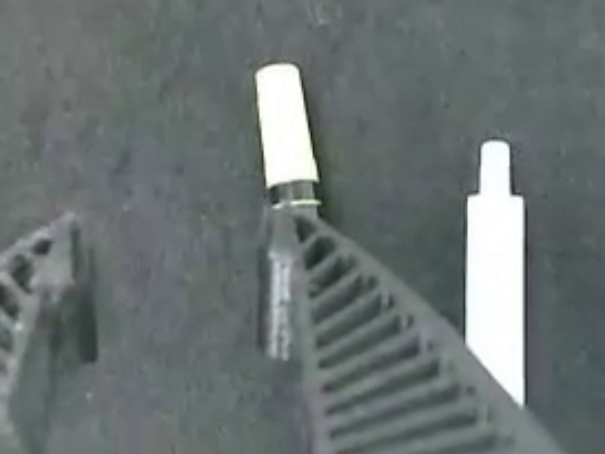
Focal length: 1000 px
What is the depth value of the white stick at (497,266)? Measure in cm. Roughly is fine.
about 20 cm
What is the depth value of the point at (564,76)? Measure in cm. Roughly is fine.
about 22 cm
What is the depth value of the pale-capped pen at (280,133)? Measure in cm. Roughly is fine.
about 21 cm
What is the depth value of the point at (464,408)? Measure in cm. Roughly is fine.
about 10 cm
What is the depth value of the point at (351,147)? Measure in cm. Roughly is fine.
about 21 cm
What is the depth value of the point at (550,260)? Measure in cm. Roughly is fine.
about 21 cm
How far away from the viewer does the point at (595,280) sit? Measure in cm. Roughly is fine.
about 21 cm
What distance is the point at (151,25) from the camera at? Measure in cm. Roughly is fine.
about 21 cm
